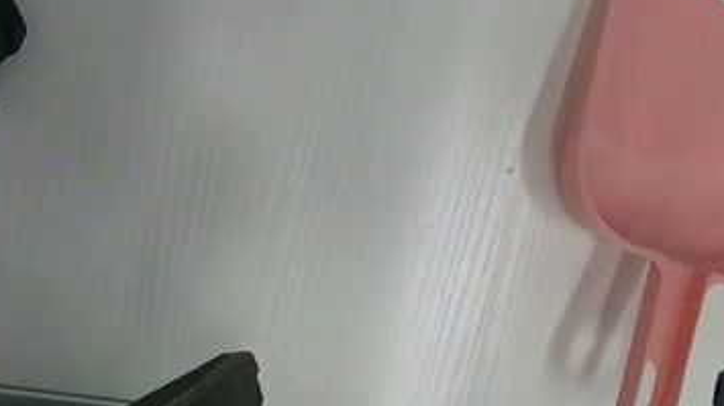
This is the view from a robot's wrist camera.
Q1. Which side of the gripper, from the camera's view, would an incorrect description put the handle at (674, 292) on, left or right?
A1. Left.

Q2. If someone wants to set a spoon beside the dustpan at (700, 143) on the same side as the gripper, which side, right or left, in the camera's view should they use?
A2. Left.

